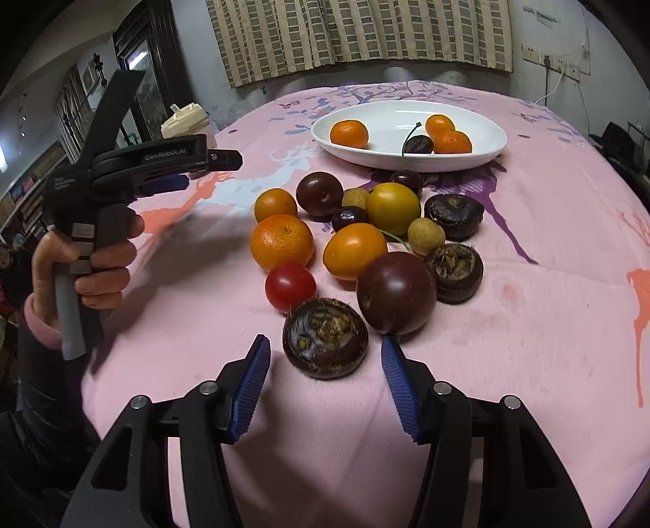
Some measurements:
[request] the depth at point column 504, row 101? Report lengths in meters.
[reply] about 0.423 metres
[request] the depth at point column 191, row 159? Report lengths in meters.
[reply] about 0.128 metres
[request] the depth at point column 329, row 424? Report lengths in meters.
[reply] about 0.099 metres
[request] the depth at point column 420, row 373? Report lengths in meters.
[reply] about 0.085 metres
[request] the depth at point column 149, row 110? Report lengths in meters.
[reply] about 1.113 metres
[request] the depth at point column 311, row 145? Report lengths in meters.
[reply] about 0.329 metres
[request] Give me the range from the camera to point column 402, row 293. Report lengths in meters.
[reply] about 0.107 metres
